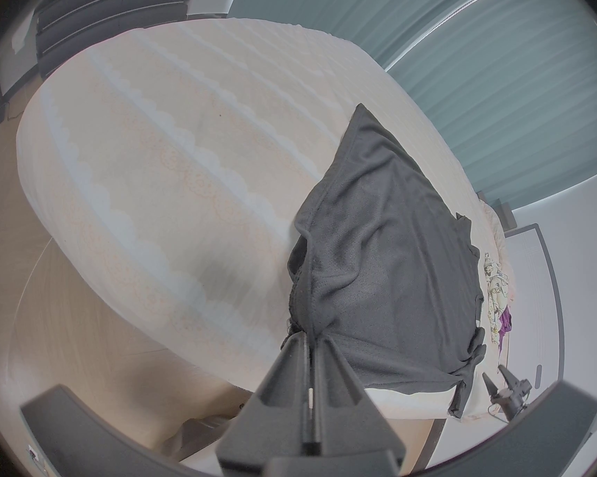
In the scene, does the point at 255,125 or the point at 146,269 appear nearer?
the point at 146,269

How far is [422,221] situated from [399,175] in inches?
3.27

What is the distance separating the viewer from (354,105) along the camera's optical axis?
29.2 cm

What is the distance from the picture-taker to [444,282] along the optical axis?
23.6cm

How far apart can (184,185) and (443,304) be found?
1.122 feet

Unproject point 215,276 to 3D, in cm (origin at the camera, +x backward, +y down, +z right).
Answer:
(-11.0, 2.4, -5.3)

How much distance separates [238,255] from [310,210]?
0.230 feet

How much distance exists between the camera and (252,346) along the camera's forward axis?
108mm

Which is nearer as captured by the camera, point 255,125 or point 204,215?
point 204,215

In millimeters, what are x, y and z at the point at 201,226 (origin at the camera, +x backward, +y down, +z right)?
(-113, -8, -64)

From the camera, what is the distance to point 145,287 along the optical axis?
9.0 cm

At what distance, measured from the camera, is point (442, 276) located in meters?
0.238

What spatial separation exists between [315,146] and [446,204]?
1.444 feet

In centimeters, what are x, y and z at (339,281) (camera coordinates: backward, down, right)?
(-13.5, 3.3, 3.1)

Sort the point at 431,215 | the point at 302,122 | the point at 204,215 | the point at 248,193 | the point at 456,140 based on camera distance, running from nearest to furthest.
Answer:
the point at 204,215, the point at 248,193, the point at 302,122, the point at 431,215, the point at 456,140

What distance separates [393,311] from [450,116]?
1702 millimetres

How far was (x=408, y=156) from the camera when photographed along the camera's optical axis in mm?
305

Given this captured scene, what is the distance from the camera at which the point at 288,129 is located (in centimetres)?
18.2

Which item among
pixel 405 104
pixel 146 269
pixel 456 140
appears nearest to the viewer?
pixel 146 269

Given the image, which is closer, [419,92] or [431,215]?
[431,215]

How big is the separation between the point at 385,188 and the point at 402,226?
0.177 ft

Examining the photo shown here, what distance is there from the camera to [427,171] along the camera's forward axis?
0.392m

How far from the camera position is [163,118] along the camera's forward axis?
0.386 ft
